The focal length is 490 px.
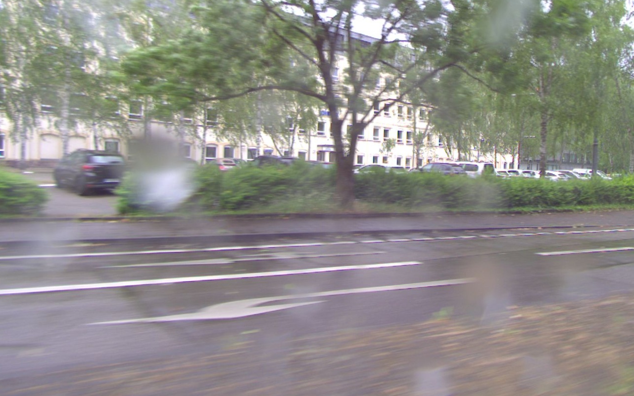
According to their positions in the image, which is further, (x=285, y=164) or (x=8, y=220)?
(x=285, y=164)

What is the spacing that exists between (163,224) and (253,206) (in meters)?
2.79

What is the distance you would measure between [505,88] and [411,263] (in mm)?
6436

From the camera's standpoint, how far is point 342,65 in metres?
16.6

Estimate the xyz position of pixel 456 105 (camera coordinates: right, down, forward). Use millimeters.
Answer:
(4724, -3005, 15980)

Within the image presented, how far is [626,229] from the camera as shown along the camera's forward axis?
12.7 metres

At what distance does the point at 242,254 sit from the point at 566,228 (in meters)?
9.00

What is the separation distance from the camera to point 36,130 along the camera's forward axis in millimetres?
45198

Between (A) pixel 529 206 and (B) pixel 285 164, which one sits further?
(A) pixel 529 206

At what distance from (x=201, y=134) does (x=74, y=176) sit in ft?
86.7

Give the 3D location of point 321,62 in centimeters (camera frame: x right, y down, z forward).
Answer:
(17, -391, 1456)

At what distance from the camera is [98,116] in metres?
39.5

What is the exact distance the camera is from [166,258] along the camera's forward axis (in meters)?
13.2

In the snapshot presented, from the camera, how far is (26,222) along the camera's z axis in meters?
11.4

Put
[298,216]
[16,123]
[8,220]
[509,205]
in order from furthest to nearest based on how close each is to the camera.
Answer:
[16,123], [509,205], [298,216], [8,220]

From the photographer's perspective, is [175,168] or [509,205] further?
[509,205]

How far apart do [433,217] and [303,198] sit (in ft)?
12.8

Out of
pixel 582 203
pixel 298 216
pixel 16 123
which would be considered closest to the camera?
pixel 298 216

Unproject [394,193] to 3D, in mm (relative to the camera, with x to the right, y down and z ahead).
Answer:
(2690, -155, 16601)

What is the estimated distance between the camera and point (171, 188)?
13212mm

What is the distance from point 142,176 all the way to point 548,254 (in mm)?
9802

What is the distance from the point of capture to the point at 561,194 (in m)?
20.2

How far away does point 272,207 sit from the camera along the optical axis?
13.9 meters
